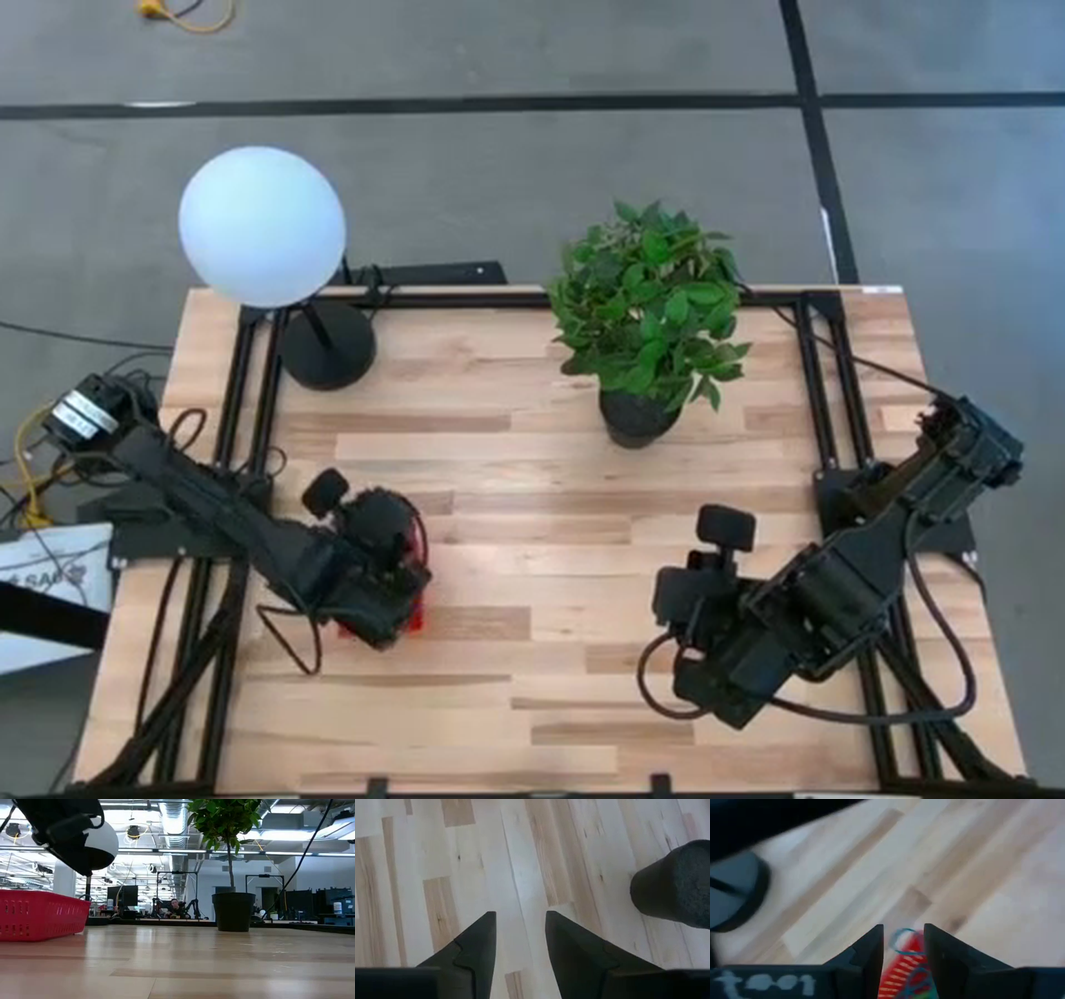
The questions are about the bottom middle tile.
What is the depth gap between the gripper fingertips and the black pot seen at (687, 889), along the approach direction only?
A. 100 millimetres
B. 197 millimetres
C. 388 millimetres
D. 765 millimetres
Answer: B.
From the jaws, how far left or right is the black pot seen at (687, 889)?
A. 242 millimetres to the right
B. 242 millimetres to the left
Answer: A.
